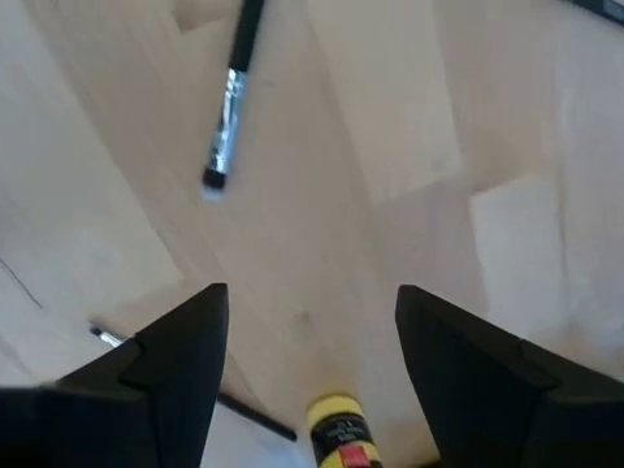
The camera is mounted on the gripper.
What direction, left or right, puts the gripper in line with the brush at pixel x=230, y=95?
left

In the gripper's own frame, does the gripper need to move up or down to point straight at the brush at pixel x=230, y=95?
up

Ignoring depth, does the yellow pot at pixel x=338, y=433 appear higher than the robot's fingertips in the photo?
no

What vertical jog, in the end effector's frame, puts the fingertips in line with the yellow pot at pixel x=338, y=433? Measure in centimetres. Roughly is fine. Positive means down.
13

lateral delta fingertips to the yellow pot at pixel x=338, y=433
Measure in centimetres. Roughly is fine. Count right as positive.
2

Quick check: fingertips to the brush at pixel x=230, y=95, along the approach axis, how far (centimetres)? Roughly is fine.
8

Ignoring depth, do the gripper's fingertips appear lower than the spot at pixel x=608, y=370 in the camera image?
no

